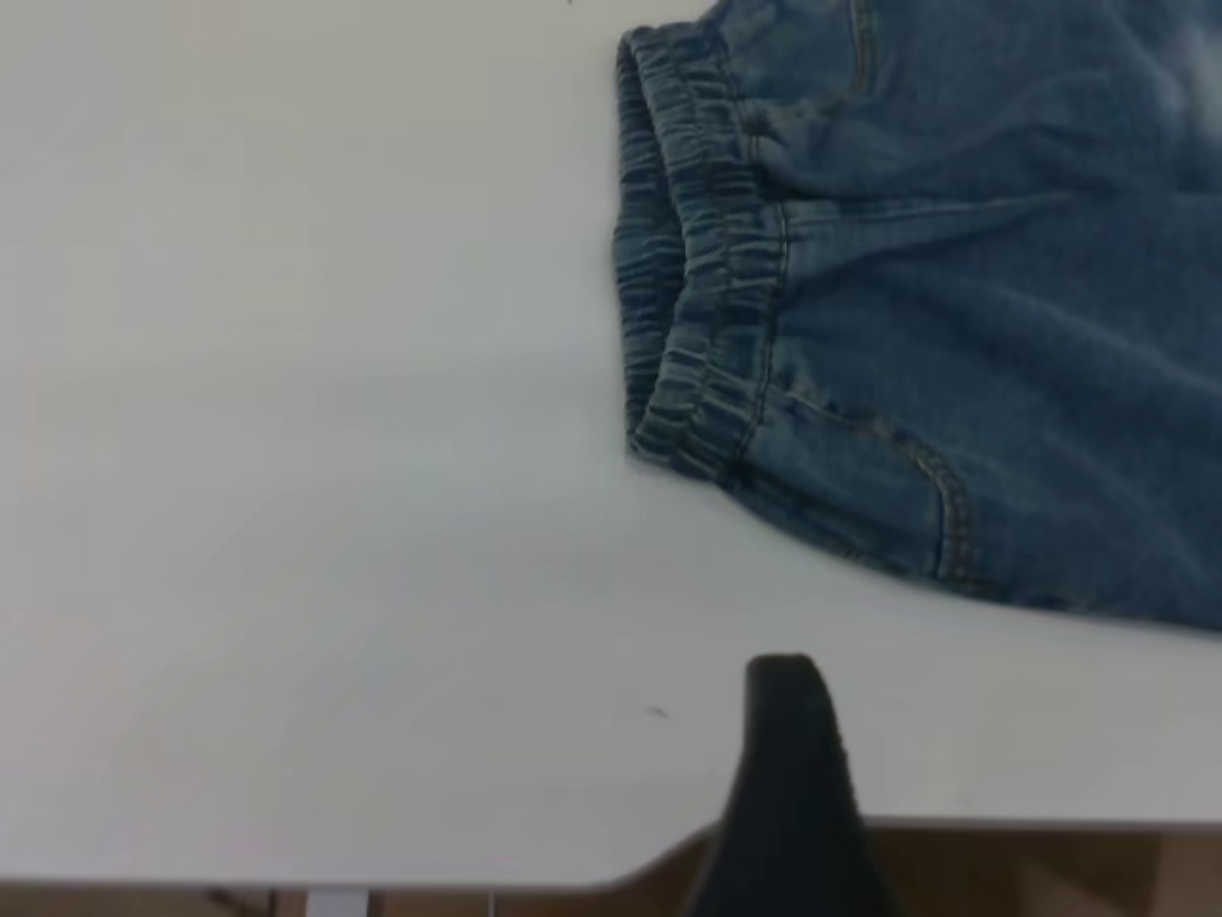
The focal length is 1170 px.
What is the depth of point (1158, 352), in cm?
44.2
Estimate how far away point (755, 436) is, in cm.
42.4
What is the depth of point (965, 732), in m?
0.410
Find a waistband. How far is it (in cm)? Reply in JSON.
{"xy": [697, 234], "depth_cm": 44.1}
